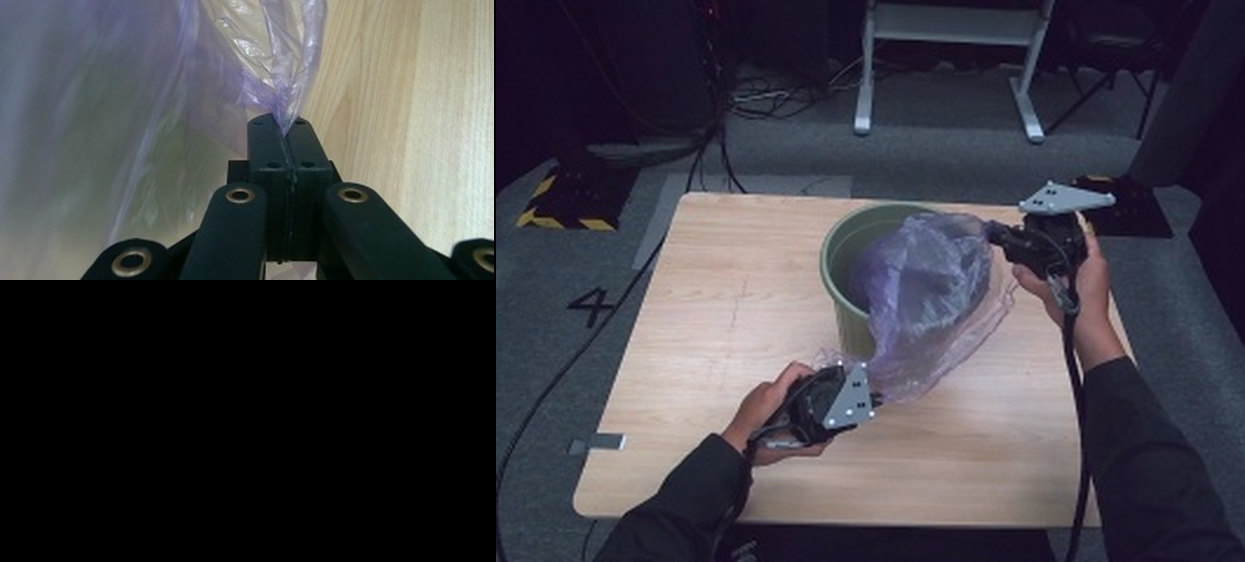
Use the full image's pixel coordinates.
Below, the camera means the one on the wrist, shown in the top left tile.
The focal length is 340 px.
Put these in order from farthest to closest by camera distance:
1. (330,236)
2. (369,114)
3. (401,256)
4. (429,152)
(369,114) > (429,152) > (330,236) > (401,256)

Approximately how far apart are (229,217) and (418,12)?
9.08 inches

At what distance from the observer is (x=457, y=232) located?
167 mm

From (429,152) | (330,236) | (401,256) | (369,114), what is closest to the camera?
(401,256)

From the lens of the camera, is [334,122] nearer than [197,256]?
No

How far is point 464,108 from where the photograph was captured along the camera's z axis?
0.632 ft

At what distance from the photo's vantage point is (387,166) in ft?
0.63

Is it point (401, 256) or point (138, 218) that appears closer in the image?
point (401, 256)

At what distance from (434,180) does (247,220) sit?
0.503 feet

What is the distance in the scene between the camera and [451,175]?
17.9 centimetres

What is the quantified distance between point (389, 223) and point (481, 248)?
0.02 m

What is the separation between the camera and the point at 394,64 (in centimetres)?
22.0

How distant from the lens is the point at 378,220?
0.07m

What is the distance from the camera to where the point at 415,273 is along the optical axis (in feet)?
0.18

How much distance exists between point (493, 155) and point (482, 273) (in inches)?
5.99

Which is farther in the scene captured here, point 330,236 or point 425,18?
point 425,18

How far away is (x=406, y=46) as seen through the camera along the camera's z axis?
22.3 centimetres

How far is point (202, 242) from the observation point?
0.06 m

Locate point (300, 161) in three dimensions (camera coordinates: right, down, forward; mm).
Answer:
(14, 5, 88)

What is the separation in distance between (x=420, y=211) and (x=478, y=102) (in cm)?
7.4

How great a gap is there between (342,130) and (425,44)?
81 millimetres

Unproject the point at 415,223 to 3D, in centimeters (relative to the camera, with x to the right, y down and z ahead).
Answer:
(8.8, 4.3, 17.5)

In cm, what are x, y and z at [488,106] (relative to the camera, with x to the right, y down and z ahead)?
(13.7, -1.9, 18.9)
